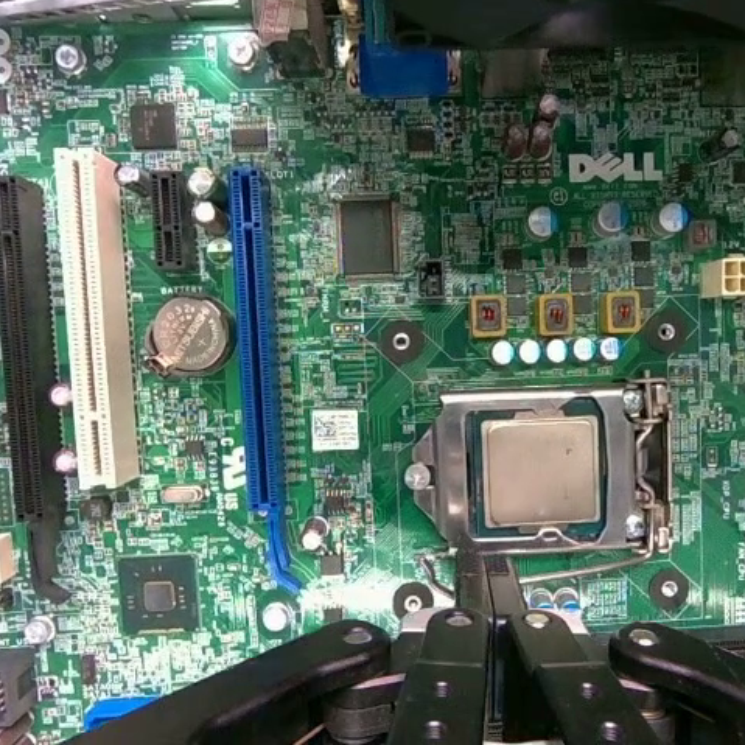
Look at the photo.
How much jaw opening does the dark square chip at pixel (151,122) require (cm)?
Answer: 1.2 centimeters
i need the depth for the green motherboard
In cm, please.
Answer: 17.2 centimeters
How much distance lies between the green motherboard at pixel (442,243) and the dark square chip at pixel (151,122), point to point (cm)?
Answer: 8.5 centimeters
